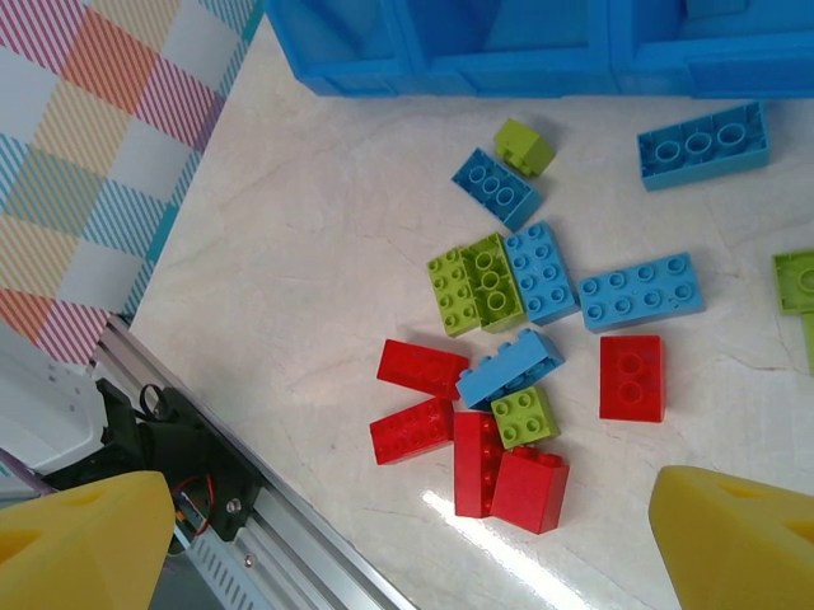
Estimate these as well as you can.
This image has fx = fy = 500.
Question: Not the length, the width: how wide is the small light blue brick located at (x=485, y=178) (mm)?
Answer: 30

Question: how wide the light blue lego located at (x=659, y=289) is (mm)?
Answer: 34

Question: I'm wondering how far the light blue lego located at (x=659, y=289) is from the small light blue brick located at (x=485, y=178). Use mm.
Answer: 147

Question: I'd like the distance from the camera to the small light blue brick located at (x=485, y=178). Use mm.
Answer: 368

